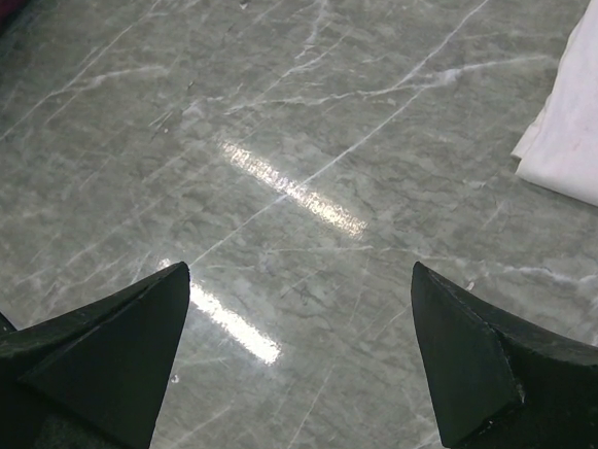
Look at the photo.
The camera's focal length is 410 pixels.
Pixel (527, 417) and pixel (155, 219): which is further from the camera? pixel (155, 219)
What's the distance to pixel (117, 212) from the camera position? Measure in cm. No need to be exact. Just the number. 42
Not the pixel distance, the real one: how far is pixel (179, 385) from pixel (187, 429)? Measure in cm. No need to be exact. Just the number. 4
